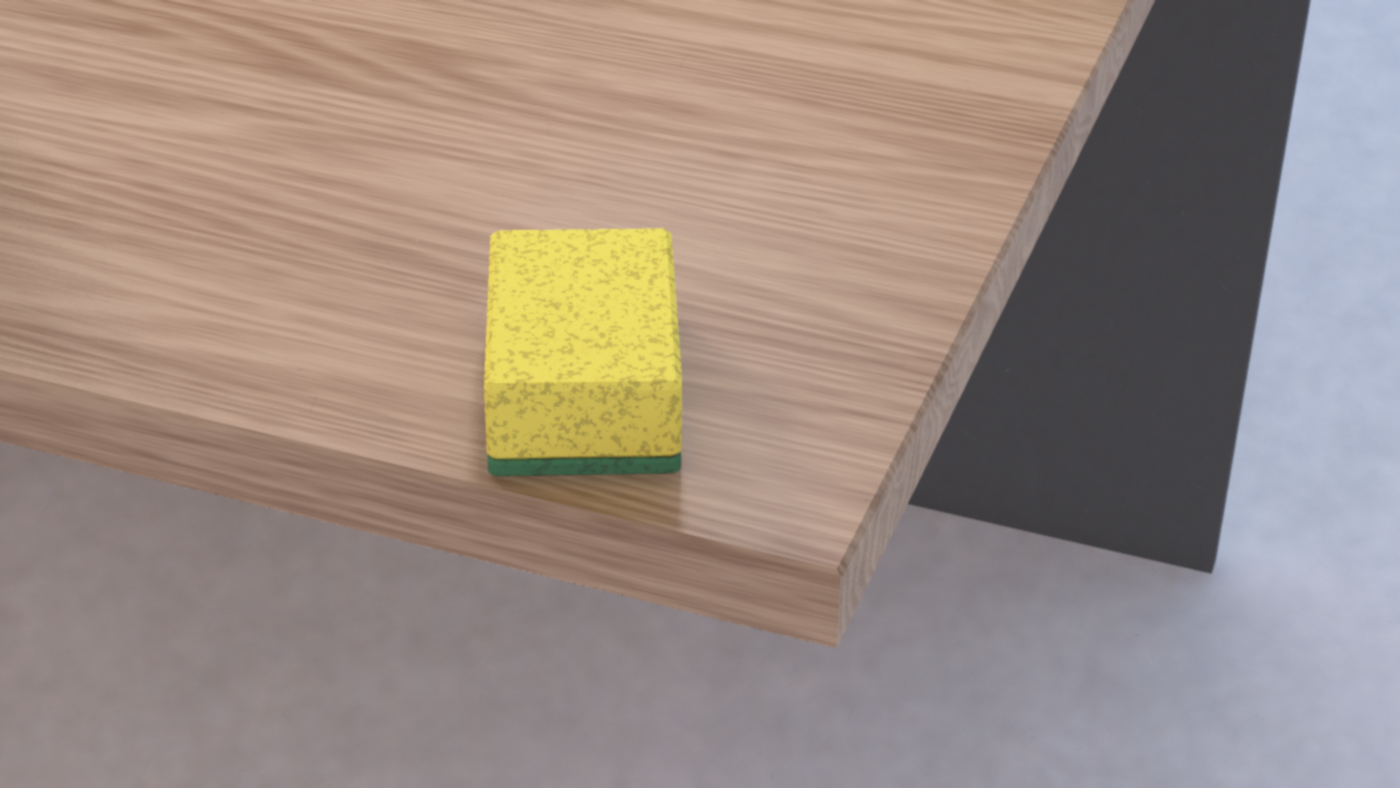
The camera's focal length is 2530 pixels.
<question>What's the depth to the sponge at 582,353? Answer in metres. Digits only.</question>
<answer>0.77</answer>
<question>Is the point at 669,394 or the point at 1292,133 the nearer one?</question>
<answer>point at 669,394</answer>
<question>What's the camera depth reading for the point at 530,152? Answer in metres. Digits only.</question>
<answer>0.94</answer>
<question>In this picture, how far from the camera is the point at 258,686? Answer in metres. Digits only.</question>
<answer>1.95</answer>
